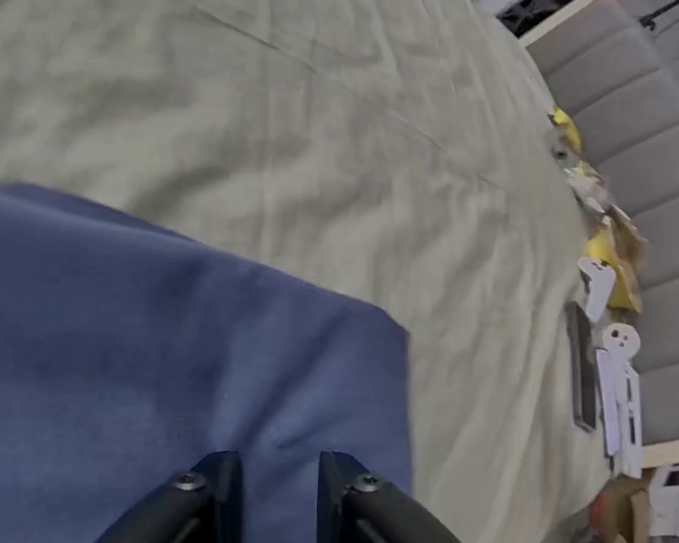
Query: Give the depth of the blue shirt near (36,380) relative to the camera. (in inches)
Result: 4.1
Query: Is the surface at (228,41) more in the foreground than the surface at (414,215)? Write 1 for yes and 0 for no.
Result: 1
Query: What's the distance from my viewpoint to the surface at (386,156) (inches)?
Result: 12.1
Query: If I'm looking through this camera, how far away is the surface at (131,172) (inches)?
Result: 6.4
Query: Which is at a greater distance from the camera, the surface at (45,252) or the surface at (267,38)?
Result: surface at (267,38)
